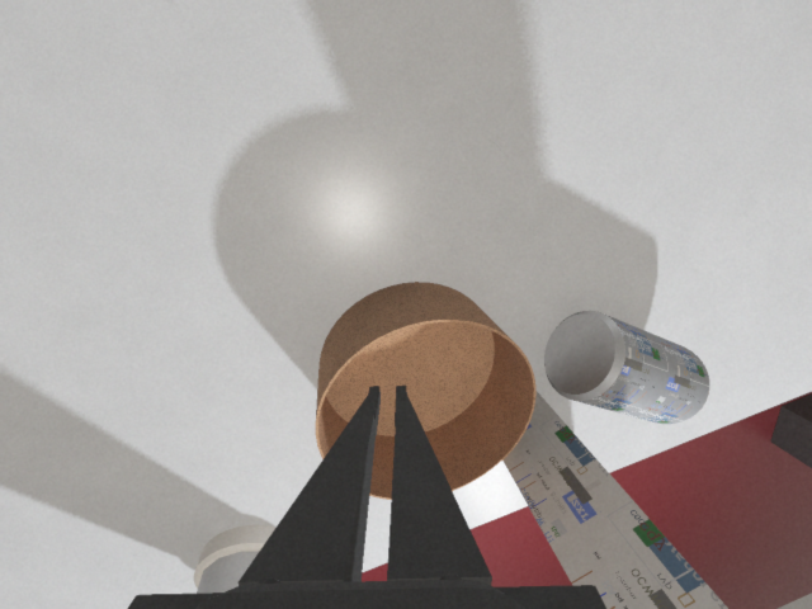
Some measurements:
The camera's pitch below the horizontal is 64 deg.
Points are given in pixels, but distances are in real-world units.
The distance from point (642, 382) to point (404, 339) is 179 mm.
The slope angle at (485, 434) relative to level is 90 deg.
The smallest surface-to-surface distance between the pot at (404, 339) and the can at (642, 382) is 38 mm.
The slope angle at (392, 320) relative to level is 90 deg.
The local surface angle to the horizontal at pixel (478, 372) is 0 deg.
